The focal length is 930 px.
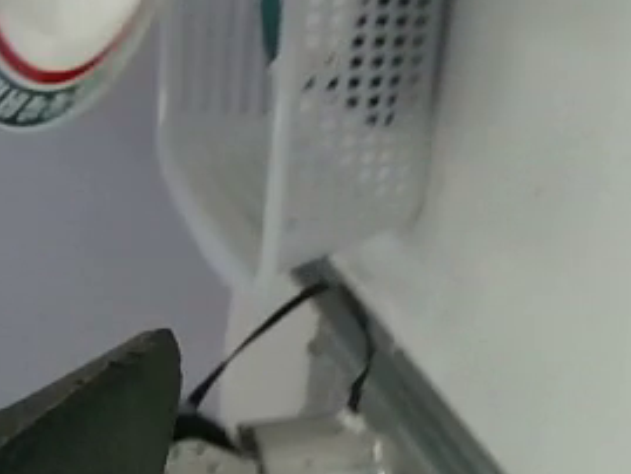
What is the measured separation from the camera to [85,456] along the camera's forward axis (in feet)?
0.38

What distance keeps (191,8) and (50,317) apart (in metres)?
0.32

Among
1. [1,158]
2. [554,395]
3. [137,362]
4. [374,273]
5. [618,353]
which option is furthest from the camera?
[1,158]

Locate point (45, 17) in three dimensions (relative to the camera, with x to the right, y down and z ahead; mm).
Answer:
(-114, -94, 413)

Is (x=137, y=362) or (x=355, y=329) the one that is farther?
(x=355, y=329)

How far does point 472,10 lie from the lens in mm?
480

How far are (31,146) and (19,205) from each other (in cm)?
5.0

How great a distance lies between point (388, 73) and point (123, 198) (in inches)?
15.16

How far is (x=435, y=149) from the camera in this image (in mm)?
535

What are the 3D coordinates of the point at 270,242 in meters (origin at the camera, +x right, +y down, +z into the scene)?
(-0.021, 0.003, 0.473)

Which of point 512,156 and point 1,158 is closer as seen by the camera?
point 512,156

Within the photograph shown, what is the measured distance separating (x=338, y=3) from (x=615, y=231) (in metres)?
0.16

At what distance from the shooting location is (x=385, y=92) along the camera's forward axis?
0.47 meters

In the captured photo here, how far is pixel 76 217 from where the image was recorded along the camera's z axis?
0.79 metres

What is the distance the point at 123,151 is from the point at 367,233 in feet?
1.10

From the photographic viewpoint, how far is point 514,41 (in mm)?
449

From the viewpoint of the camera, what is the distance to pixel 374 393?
59.7cm

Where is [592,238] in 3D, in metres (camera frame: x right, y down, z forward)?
(0.123, 0.001, 0.397)

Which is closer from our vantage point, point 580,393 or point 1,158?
point 580,393

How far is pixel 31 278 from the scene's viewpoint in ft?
2.63

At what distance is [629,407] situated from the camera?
377mm

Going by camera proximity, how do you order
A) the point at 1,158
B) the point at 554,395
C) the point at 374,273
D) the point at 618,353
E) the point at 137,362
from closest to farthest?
the point at 137,362 < the point at 618,353 < the point at 554,395 < the point at 374,273 < the point at 1,158
